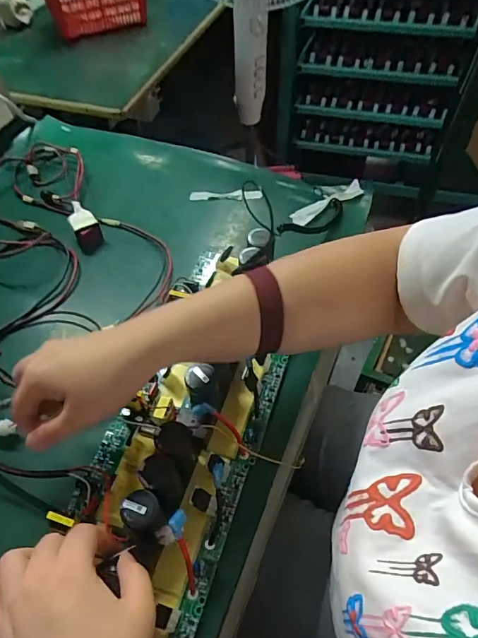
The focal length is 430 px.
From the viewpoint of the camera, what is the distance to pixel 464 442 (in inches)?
9.16

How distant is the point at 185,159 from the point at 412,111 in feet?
3.208

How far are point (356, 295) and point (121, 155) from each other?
428 mm

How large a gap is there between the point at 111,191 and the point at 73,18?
426mm

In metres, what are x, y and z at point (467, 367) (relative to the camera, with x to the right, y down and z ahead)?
(0.138, 0.032, 0.259)

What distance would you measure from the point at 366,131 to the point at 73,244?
3.753ft

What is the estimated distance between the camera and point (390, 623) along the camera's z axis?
196 mm

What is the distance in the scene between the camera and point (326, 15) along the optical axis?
1.189 meters

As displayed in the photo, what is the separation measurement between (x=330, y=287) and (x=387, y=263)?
53mm

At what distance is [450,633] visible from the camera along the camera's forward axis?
0.560 feet

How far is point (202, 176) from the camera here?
1.989ft

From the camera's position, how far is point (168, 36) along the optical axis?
39.54 inches

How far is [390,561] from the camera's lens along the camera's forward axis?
22.3 cm

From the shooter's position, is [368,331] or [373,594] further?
[368,331]

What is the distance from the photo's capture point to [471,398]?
0.781 feet

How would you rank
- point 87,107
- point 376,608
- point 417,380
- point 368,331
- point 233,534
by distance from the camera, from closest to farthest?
point 376,608
point 417,380
point 233,534
point 368,331
point 87,107

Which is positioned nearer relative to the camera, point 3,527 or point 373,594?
point 373,594

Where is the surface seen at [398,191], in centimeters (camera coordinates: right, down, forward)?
(49.3, -37.5, 142.5)

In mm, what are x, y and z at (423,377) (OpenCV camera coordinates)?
(123, 42, 285)

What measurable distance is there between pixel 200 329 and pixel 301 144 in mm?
1276

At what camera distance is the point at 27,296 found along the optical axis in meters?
0.511

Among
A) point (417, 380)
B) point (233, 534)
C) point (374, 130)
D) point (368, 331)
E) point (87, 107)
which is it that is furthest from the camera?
point (374, 130)

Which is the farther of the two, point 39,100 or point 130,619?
point 39,100
